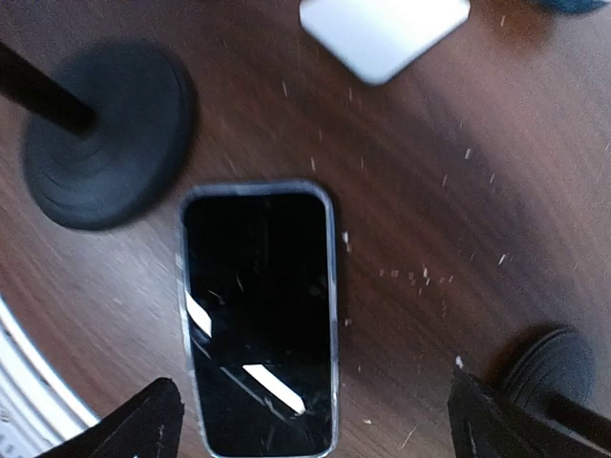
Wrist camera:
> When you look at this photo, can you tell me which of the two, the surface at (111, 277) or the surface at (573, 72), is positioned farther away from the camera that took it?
surface at (573, 72)
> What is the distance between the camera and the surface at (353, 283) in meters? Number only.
0.162
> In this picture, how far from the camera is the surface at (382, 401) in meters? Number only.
0.162
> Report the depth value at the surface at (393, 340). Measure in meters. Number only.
0.163
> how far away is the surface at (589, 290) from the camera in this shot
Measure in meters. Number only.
0.180
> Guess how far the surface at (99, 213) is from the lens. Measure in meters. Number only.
0.147
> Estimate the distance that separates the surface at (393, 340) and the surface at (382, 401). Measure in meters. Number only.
0.038
